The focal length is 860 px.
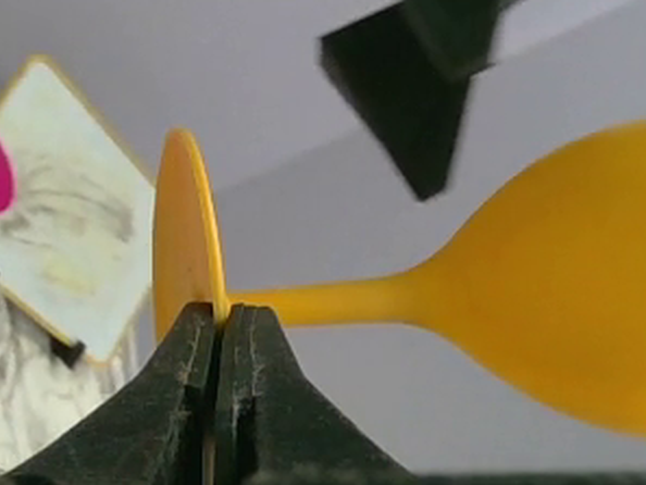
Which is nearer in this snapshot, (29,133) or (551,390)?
(551,390)

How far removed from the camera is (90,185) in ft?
2.933

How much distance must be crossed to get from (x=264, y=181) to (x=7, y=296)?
1.403 ft

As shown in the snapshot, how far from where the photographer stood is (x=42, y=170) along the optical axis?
2.751 ft

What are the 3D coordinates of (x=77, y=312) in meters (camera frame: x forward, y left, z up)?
(0.899, 0.262, -0.074)

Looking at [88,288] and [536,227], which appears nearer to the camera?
[536,227]

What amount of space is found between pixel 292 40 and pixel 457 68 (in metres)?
0.813

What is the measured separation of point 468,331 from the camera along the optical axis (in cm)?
18.4

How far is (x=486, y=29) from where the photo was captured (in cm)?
21.5

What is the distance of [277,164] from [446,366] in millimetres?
391

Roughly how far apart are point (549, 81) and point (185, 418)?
101.5cm

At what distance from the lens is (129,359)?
1067 mm

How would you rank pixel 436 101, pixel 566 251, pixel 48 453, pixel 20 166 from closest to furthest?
pixel 48 453
pixel 566 251
pixel 436 101
pixel 20 166

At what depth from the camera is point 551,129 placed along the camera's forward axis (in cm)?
100.9

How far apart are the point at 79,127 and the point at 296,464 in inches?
33.13

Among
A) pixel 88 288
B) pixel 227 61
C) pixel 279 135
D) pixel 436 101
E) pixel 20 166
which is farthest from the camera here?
pixel 279 135

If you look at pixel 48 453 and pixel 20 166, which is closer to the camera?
pixel 48 453

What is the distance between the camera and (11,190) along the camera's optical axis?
0.634m

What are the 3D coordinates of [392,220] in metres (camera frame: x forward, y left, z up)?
(1.041, -0.082, 0.027)

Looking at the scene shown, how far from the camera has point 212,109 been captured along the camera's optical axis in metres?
1.065

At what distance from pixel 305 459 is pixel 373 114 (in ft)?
0.772

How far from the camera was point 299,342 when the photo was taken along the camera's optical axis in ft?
3.315

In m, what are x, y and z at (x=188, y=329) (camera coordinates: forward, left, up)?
(0.126, 0.020, -0.013)
